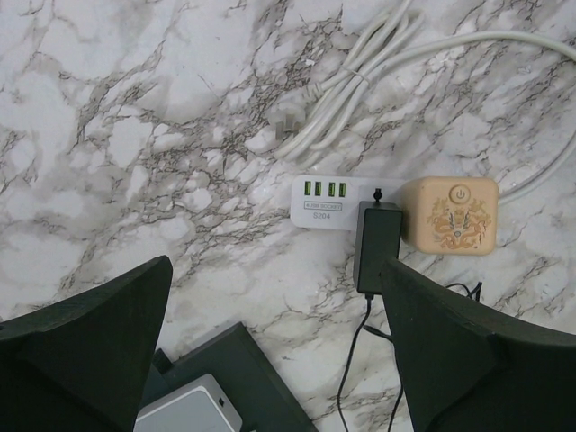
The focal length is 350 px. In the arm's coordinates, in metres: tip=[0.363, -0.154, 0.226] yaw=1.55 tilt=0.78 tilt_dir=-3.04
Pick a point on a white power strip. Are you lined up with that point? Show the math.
White power strip: pixel (325, 202)
Going straight down, the gripper lands at: (307, 221)
Gap right in the image ≈ 0.017 m
Gap up in the image ≈ 0.017 m
Image right, in the arm's axes = (cos(yaw), sin(yaw)) = (cos(1.55), sin(1.55)) = (0.021, 1.000)
Image up, in the arm's axes = (-sin(yaw), cos(yaw)) = (-1.000, 0.021)
Move = gap right * image right + gap up * image up = 0.017 * (0.021, 1.000) + 0.017 * (-1.000, 0.021) = (-0.017, 0.017) m
Goal = tip + move = (0.363, -0.154) + (-0.017, 0.017) = (0.346, -0.137) m
Distance to move = sqrt((-0.017)^2 + 0.017^2) = 0.024 m
Lined up (within 0.02 m)? 0.024 >= 0.02, so no
